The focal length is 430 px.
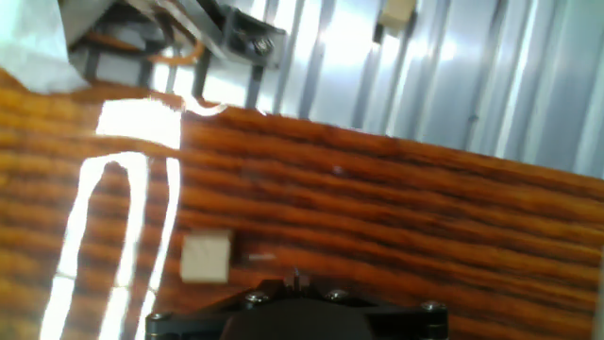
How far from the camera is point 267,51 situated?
0.301 m

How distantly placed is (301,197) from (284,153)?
0.114 feet

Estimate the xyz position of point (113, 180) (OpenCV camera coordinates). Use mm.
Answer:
(-140, 11, 315)

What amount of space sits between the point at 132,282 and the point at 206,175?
9.7 cm

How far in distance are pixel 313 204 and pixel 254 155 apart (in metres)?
0.056

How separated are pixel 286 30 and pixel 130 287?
221mm

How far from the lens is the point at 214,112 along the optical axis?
1.021 ft

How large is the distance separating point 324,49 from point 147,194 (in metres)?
0.167

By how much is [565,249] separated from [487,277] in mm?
59

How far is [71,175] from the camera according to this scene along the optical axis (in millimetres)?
315

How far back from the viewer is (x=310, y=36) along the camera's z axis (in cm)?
30.9

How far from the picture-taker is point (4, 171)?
1.038 ft

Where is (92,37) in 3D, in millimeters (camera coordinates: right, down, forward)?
(-153, -93, 308)

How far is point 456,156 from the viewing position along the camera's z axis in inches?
12.10

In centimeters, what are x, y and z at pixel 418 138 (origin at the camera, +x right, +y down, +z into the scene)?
(8.2, -2.0, 30.9)

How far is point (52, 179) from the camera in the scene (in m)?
0.316

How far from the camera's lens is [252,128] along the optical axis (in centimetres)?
31.0

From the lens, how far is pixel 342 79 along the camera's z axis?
310 millimetres
